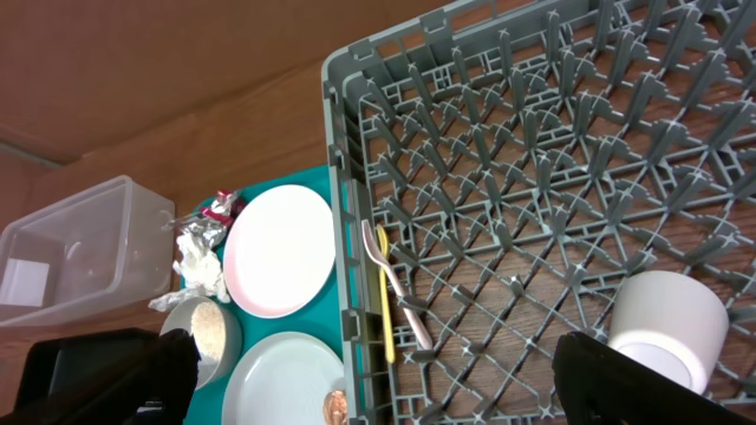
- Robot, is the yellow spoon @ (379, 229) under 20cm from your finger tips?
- No
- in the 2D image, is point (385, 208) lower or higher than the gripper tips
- Higher
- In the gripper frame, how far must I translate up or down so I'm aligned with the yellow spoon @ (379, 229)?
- Down: 14.4cm
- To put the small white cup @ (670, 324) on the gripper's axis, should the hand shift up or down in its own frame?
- Down
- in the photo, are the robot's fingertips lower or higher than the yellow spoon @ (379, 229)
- Lower
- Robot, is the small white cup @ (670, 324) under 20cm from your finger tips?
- No
